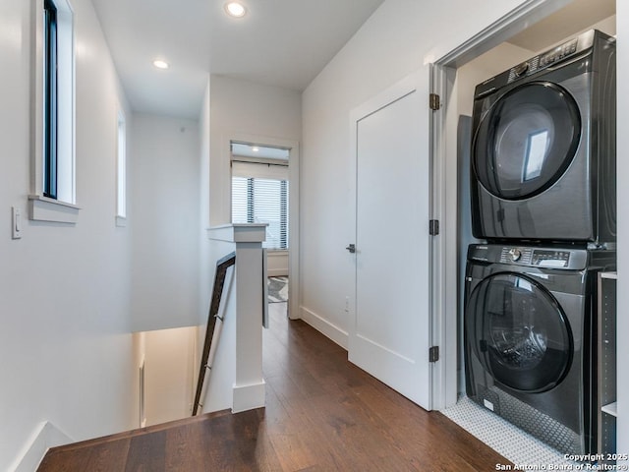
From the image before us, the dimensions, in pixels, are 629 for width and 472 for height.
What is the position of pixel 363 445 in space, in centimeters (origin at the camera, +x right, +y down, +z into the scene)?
(24, 103, 153)

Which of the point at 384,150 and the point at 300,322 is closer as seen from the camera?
the point at 384,150

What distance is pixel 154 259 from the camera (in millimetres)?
4758

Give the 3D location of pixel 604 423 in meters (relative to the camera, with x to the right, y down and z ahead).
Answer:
(1.20, 0.77, 1.30)

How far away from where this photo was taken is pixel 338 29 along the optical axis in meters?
2.64

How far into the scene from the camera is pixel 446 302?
186 cm

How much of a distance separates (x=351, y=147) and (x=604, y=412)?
2.10 metres

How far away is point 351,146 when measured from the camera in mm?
2531

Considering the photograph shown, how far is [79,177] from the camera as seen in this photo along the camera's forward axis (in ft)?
6.79

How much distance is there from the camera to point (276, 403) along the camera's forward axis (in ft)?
6.31

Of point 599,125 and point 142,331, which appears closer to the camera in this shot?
point 599,125

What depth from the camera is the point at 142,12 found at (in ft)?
8.05

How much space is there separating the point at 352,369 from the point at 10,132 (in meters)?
2.34

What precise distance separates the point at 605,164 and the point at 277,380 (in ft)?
7.26

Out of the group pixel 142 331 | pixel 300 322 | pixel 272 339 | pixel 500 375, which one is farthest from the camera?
pixel 142 331

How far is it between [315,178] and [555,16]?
7.30ft

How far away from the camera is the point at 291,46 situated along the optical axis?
9.41ft

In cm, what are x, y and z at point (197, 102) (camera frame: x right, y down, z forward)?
(-160, -182, 428)

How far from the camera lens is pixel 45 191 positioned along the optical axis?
178cm

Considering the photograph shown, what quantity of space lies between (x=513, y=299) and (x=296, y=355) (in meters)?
1.71

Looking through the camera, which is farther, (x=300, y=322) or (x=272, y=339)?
(x=300, y=322)

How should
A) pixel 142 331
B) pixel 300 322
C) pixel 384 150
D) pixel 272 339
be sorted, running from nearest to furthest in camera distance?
1. pixel 384 150
2. pixel 272 339
3. pixel 300 322
4. pixel 142 331

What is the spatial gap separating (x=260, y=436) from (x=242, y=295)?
0.74 meters
